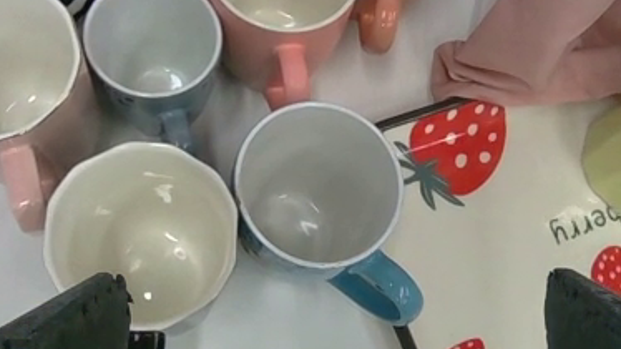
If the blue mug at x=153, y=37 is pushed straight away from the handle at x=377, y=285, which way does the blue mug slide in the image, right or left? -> left
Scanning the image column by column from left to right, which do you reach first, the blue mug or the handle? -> the blue mug
